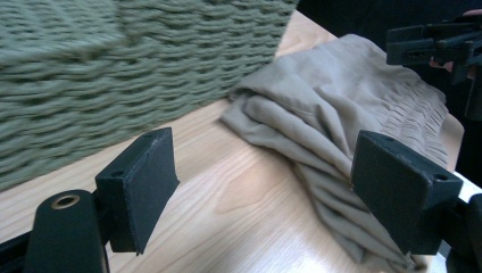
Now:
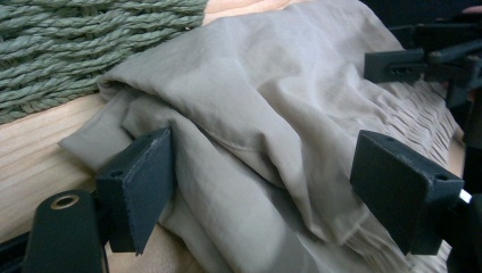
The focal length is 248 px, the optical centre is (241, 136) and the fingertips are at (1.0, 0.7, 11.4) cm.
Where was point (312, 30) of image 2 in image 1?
[333, 59]
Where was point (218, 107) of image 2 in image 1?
[297, 95]
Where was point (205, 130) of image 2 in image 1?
[289, 107]
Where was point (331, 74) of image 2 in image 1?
[350, 85]
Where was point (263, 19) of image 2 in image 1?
[302, 55]
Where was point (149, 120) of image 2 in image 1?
[259, 107]
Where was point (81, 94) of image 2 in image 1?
[219, 98]
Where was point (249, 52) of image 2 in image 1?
[300, 73]
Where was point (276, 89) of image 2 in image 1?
[320, 90]
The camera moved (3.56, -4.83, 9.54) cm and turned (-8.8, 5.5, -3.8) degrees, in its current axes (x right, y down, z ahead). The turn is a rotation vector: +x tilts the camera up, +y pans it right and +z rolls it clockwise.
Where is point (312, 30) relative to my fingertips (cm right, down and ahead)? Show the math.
Same point in image 1: (333, 59)
Lens distortion: small
With the camera's turn undone = (333, 59) rotated by (8.8, -5.5, 3.8) degrees = (318, 24)
Disparity in x = 318 - 312 = 6 px, too small to triangulate
Depth ≈ 19.5 cm
Right of the camera ≈ 5.6 cm
Down from the camera ≈ -8.5 cm
Offset = (right, down, depth) - fingertips = (5.6, -8.5, 19.5) - (1.0, 0.7, 11.4) = (4.6, -9.2, 8.1) cm
Between the fingers? no
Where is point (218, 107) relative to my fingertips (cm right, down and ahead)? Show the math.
Same point in image 1: (297, 95)
Lens distortion: small
With the camera's turn undone = (297, 95) rotated by (8.8, -5.5, 3.8) degrees = (278, 59)
Disparity in x = 278 - 218 = 60 px
Pixels from centre = 278 - 241 = 37 px
Depth = (focal length · move right - pixels from centre · move ahead) / disparity = (248 · 3.56 - 37 · 9.54) / 60 = (882.88 - 352.98) / 60 = 529.9 / 60 = 8.8 cm
Right of the camera = (x - centre x) · depth / focal length = (218 - 241) · 8.8 / 248 = -0.8 cm
Down from the camera = (y - centre y) · depth / focal length = (107 - 136) · 8.8 / 248 = -1.0 cm
Offset = (right, down, depth) - fingertips = (-0.8, -1.0, 8.8) - (1.0, 0.7, 11.4) = (-1.8, -1.7, -2.6) cm
Between the fingers? no
